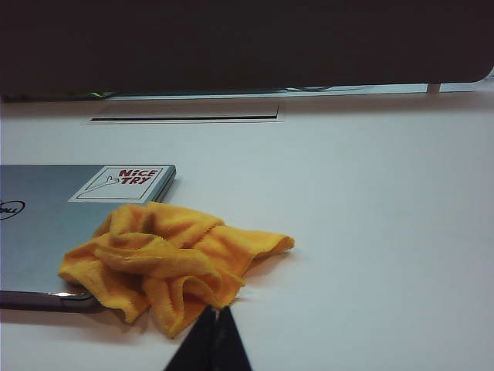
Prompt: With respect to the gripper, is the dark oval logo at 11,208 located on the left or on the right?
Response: left

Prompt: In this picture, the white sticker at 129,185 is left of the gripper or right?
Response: left

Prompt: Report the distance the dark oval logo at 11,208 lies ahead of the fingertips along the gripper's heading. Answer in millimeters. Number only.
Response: 254

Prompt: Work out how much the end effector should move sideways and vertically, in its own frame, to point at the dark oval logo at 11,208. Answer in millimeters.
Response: left: 265, down: 147

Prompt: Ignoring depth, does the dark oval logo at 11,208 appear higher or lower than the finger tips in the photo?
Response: Higher

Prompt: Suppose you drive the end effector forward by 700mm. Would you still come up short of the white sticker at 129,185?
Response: No

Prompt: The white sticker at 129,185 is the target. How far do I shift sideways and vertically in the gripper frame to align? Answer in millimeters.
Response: left: 144, down: 140

